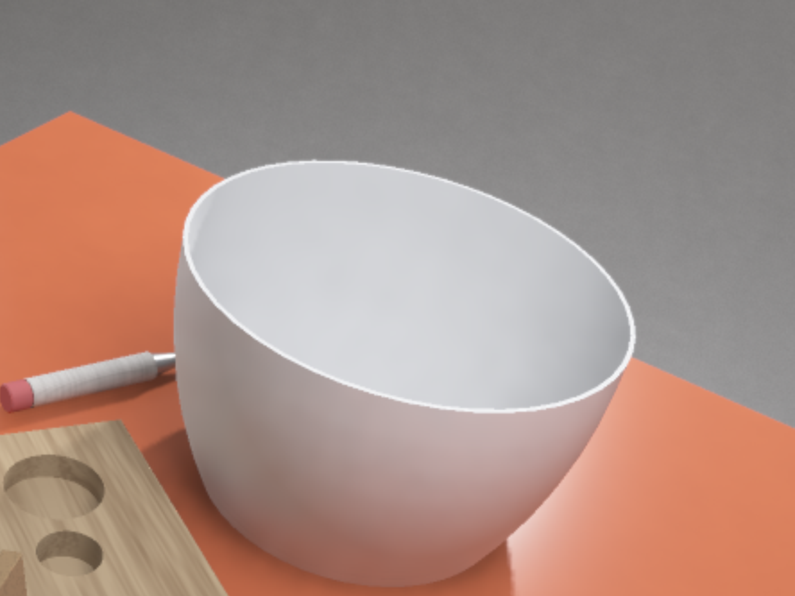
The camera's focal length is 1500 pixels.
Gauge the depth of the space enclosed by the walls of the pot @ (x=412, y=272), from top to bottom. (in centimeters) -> about 14.9 cm
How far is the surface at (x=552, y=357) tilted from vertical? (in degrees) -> about 11 deg
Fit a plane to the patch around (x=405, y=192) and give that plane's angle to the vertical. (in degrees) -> about 1 deg
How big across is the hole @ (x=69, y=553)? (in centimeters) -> about 3.4 cm
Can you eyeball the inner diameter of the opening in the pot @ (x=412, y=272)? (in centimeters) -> about 25.4 cm
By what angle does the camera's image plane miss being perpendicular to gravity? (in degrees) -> about 60 deg
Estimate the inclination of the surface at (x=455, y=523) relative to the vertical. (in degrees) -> about 13 deg
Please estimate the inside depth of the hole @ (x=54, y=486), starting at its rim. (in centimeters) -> about 1.6 cm
